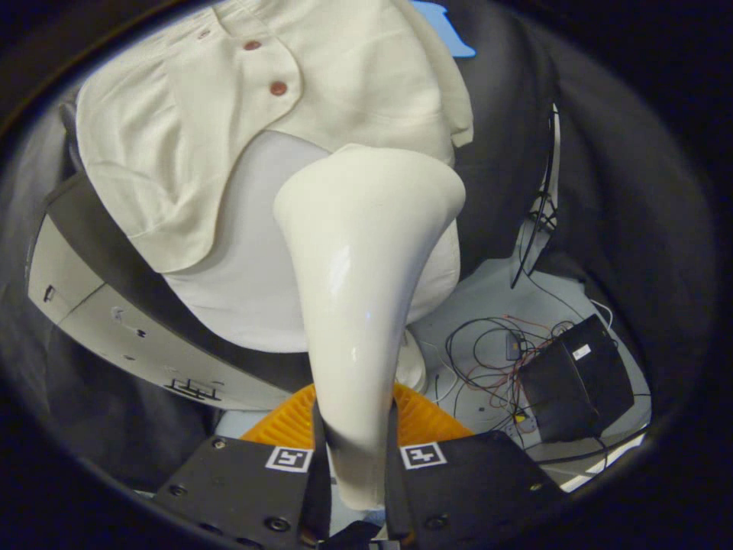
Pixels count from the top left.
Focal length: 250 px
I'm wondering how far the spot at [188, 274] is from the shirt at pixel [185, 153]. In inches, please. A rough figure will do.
Straight line: 6 in.
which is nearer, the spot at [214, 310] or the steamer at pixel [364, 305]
The steamer at pixel [364, 305], it seems.
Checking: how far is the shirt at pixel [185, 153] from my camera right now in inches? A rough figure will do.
Somewhere near 6 in.
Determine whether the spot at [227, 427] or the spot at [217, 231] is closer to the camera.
The spot at [217, 231].
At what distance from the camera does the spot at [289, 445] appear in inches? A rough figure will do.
3 in from the camera.
